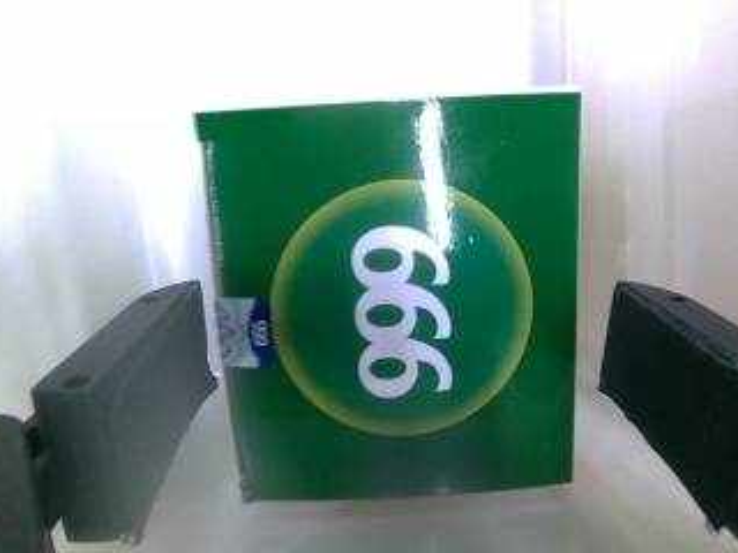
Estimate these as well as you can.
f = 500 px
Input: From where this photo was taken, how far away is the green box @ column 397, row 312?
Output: It's 10.4 cm away.
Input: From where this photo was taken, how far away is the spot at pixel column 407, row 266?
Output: It's 10.3 cm away.
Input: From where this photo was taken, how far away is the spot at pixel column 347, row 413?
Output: It's 10.9 cm away.
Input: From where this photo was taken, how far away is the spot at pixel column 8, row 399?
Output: It's 20.4 cm away.
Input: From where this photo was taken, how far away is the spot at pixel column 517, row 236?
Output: It's 10.2 cm away.
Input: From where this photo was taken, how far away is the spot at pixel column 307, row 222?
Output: It's 10.1 cm away.
